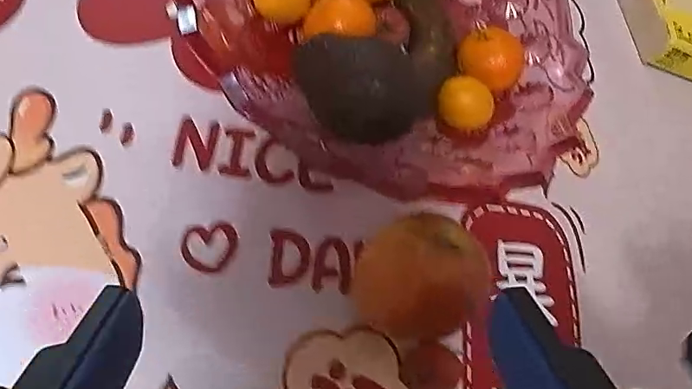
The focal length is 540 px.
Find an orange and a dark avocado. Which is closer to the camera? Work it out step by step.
Orange: pixel (487, 54), depth ≈ 31.8 cm
Dark avocado: pixel (366, 89), depth ≈ 25.1 cm
Compare the depths: 25.1 < 31.8
Closer: dark avocado
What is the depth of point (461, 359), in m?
0.281
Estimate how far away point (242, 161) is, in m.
0.298
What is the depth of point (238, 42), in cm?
29.3
